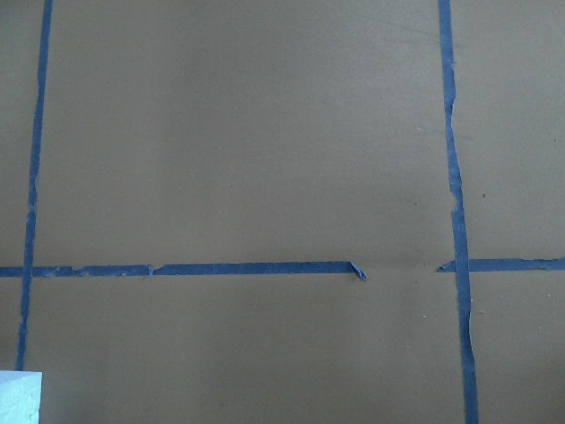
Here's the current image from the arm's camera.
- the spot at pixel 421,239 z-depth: 0.35 m
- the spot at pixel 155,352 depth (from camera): 0.37 m
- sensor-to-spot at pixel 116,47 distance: 0.42 m
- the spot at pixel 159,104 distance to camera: 0.40 m
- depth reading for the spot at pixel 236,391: 0.35 m
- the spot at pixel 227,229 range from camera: 0.37 m
